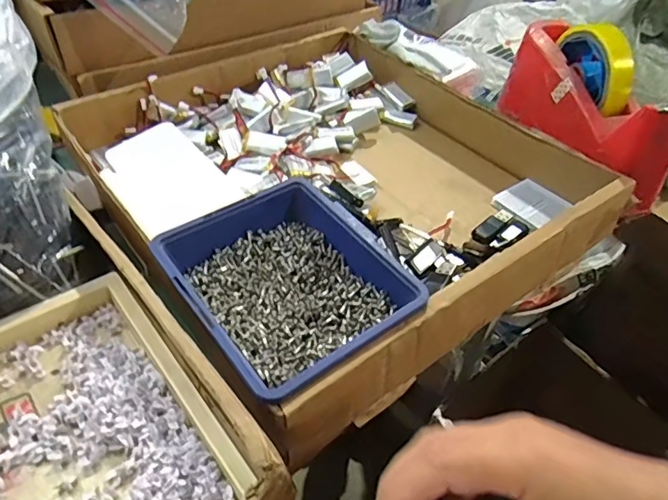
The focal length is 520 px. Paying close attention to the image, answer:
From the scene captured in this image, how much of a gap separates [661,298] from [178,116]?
68.7 centimetres

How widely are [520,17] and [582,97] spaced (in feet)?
3.085

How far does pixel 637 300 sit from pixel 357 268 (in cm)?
60.5

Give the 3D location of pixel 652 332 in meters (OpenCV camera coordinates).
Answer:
(0.482, 0.124, 0.780)

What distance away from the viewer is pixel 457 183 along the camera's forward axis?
1.629 feet

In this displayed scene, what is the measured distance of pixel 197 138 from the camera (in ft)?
1.630

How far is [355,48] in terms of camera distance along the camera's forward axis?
611mm

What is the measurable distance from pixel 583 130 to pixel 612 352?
54.6 centimetres

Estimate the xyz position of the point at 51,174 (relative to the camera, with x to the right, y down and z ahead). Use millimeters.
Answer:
(-195, -52, 354)

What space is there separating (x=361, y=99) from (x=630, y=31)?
1.062 metres

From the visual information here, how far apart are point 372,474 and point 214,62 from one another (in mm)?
847

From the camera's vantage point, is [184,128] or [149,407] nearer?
[149,407]

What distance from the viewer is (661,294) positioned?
2.388 feet

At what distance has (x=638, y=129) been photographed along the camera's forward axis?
402mm

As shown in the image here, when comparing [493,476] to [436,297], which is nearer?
[493,476]

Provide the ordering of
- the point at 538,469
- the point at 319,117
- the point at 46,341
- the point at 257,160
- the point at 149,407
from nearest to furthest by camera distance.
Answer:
the point at 538,469, the point at 149,407, the point at 46,341, the point at 257,160, the point at 319,117

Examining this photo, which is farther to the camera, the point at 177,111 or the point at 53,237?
the point at 177,111

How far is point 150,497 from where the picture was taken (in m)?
0.263

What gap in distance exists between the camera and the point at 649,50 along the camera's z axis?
1207mm

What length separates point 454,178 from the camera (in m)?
0.501

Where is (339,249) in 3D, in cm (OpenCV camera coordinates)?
(0.4, 0.0, 35.8)

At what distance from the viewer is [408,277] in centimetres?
31.9

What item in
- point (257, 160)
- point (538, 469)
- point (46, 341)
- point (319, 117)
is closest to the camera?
point (538, 469)
